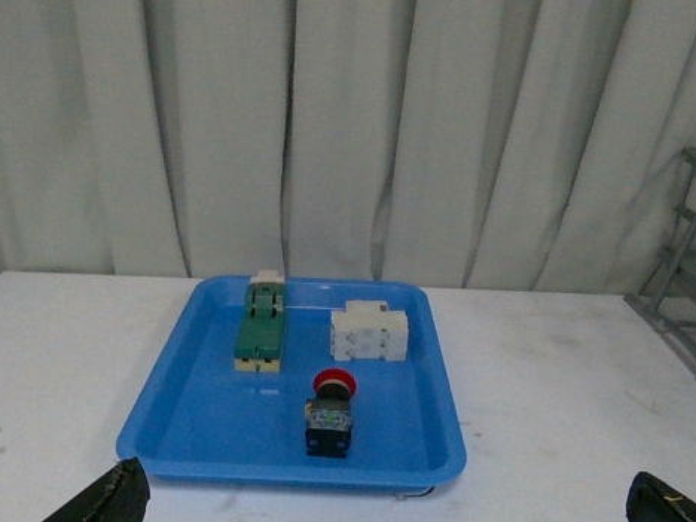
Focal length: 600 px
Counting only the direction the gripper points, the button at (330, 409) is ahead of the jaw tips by 308 millimetres.
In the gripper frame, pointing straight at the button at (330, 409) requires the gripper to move down.
